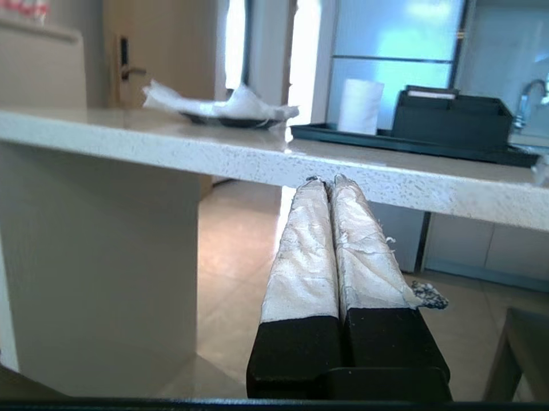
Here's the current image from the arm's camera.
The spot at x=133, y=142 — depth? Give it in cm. 48.4 cm
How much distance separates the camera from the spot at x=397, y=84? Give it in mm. 1907 mm
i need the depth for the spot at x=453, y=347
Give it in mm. 1469 mm
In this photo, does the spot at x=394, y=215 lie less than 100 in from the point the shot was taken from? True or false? true
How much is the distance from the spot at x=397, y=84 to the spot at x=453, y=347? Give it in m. 1.298 m
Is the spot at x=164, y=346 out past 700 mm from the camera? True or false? true
